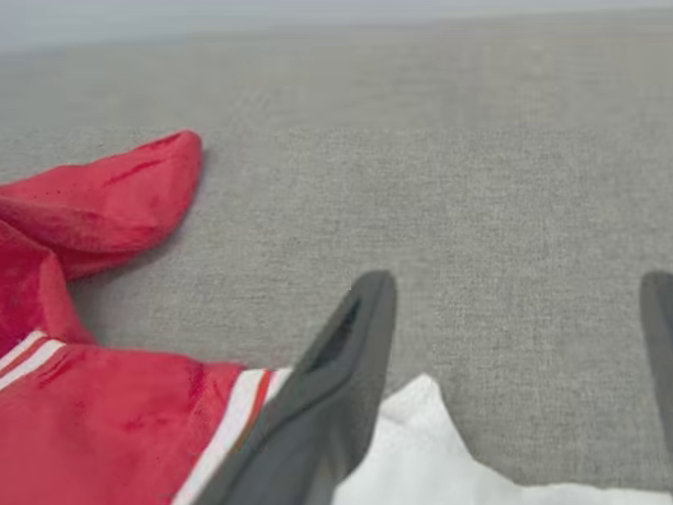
| the spot at pixel (274, 143) camera distance (millimetres) | 332 |
| the spot at pixel (173, 192) camera distance (millimetres) | 308 |
| the spot at pixel (555, 262) camera distance (millimetres) | 228 |
| the spot at pixel (351, 15) camera distance (millimetres) | 604 |
